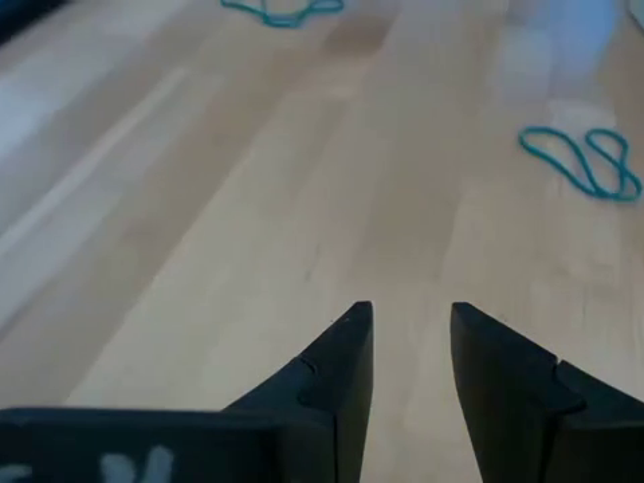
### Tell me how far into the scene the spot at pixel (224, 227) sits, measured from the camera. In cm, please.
25 cm or so.

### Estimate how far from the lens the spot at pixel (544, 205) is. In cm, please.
Roughly 25 cm from the viewpoint.

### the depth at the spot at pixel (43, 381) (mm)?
Close to 197 mm.

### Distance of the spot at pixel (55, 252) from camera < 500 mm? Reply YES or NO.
YES

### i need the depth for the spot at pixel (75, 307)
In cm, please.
Approximately 22 cm.

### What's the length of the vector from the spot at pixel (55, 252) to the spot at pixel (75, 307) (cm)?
4 cm

